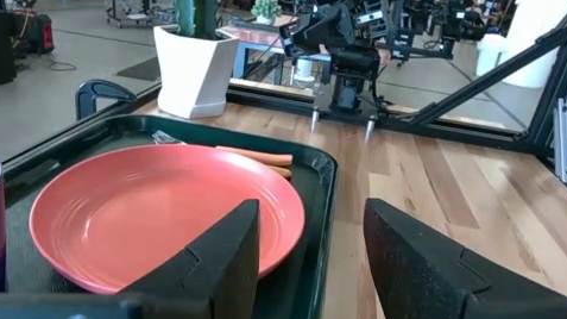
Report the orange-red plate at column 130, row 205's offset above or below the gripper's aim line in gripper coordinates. Down by 0.139 m.
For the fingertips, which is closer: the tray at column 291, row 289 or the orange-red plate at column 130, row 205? The tray.
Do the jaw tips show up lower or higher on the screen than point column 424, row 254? Higher.
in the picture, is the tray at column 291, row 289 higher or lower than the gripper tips Lower.
